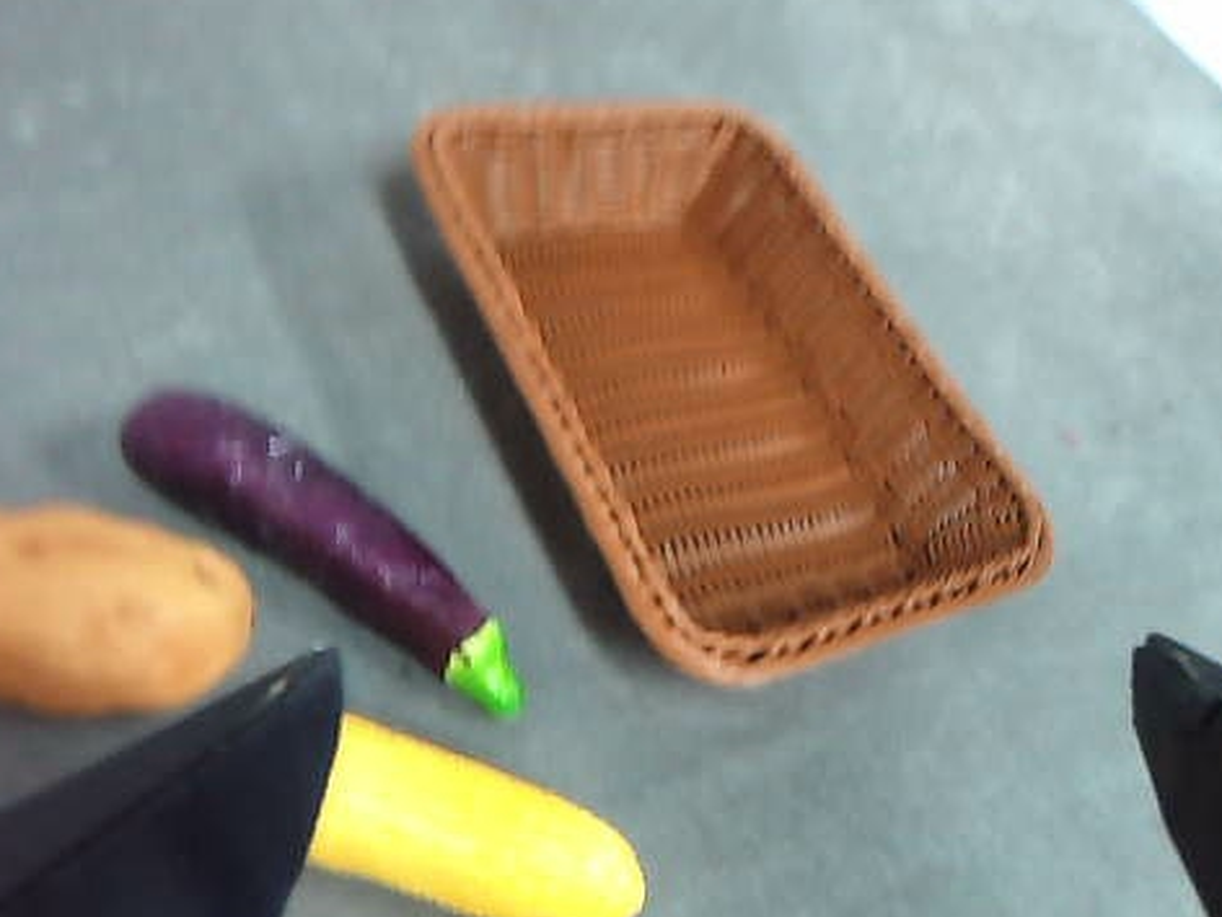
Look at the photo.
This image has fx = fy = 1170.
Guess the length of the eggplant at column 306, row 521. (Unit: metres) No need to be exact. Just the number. 0.15
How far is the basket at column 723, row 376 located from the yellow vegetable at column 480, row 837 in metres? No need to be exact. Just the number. 0.27
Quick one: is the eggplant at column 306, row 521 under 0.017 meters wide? Nope.
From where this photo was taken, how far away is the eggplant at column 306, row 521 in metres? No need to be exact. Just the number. 0.40
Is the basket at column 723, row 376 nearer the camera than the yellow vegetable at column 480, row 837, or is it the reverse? yellow vegetable
